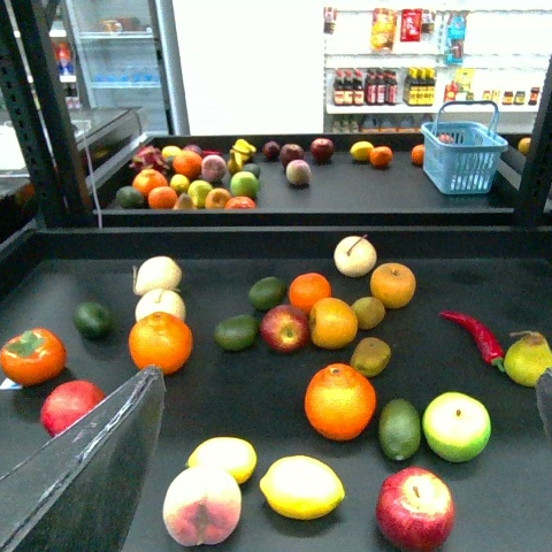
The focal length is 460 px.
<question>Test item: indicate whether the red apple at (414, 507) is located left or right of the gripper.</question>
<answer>Right</answer>
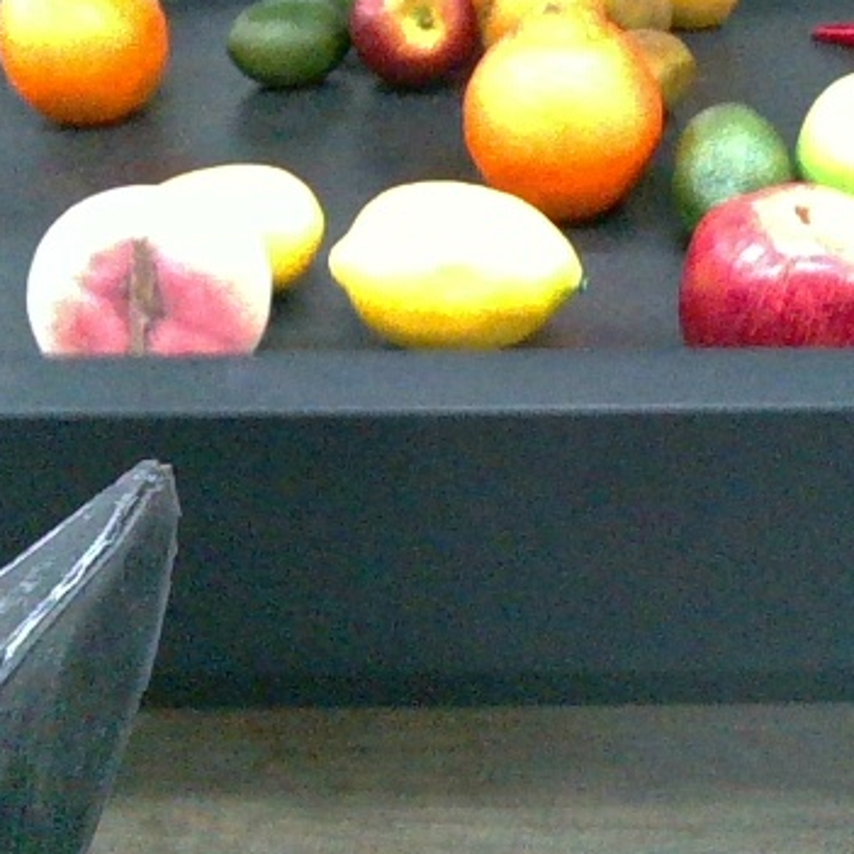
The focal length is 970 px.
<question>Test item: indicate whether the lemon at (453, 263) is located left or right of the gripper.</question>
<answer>Left</answer>
